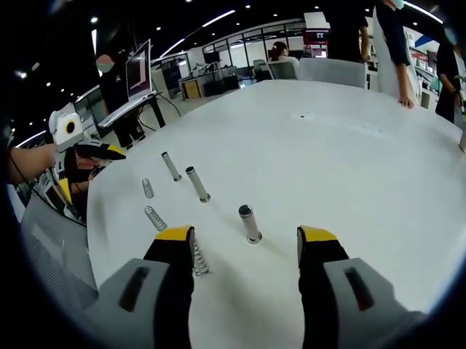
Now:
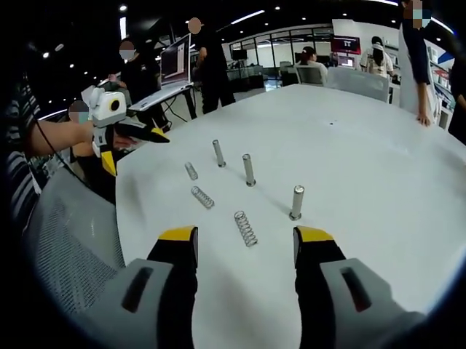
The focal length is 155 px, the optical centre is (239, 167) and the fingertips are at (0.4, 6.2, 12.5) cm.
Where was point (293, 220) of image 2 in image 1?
[252, 243]
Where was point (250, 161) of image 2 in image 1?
[196, 174]
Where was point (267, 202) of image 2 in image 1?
[223, 221]
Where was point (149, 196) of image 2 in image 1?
[113, 219]
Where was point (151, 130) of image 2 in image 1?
[108, 148]
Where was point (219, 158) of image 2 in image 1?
[173, 172]
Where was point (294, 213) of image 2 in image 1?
[251, 235]
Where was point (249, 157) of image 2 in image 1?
[194, 170]
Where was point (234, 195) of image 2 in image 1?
[188, 213]
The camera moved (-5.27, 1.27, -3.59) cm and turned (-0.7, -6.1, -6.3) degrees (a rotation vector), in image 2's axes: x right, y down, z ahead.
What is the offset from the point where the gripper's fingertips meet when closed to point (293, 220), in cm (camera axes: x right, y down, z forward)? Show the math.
Match in image 1: (252, 243)
Lens distortion: too large to triangulate
Depth by eye ≈ 19.7 cm
Right of the camera ≈ 7.4 cm
Down from the camera ≈ 7.4 cm
From the fingertips = (right, down, depth) − fingertips = (7.4, 7.4, 19.7) − (0.4, 6.2, 12.5) = (7.0, 1.2, 7.2) cm
Between the fingers? no
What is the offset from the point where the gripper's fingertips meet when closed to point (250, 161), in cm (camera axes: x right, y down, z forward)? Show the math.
Match in image 1: (196, 174)
Lens distortion: small
With the camera's turn undone = (196, 174) rotated by (0.7, 6.1, 6.3) degrees = (213, 168)
Shift in x = 213 − 250 = -37 px
Pixels from centre = 213 − 239 = -26 px
Depth = (focal length × move right − pixels from centre × move ahead) ÷ shift = (155 × (-5.27) − (-26) × (-3.59)) ÷ (-37) = (-816.85 − 93.34) ÷ (-37) = -910.19 ÷ (-37) = 24.6 cm
Right of the camera ≈ 1.6 cm
Down from the camera ≈ -1.0 cm
From the fingertips = (right, down, depth) − fingertips = (1.6, -1.0, 24.6) − (0.4, 6.2, 12.5) = (1.2, -7.2, 12.1) cm
Between the fingers? no
